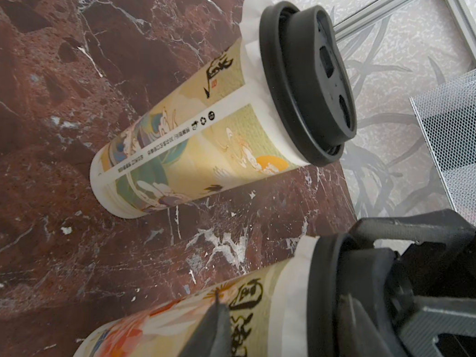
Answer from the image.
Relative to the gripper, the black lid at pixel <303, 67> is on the right.
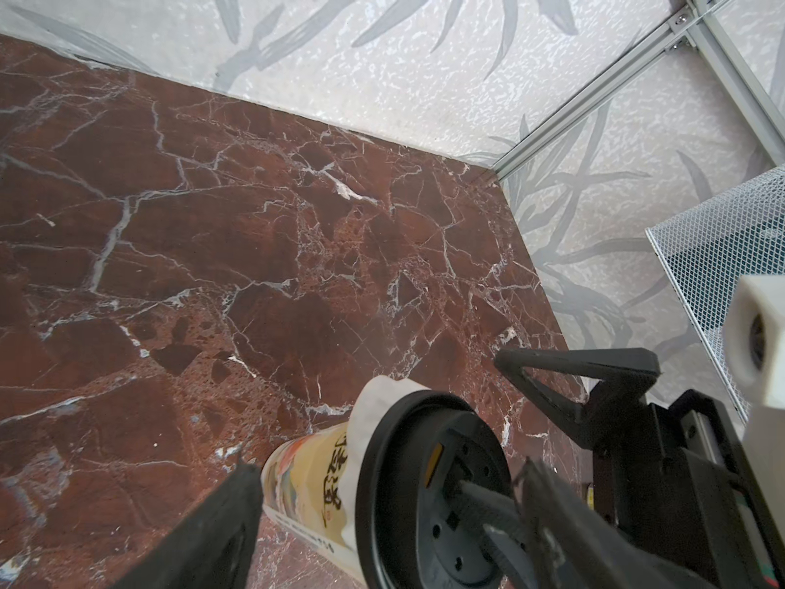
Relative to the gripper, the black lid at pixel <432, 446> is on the right.
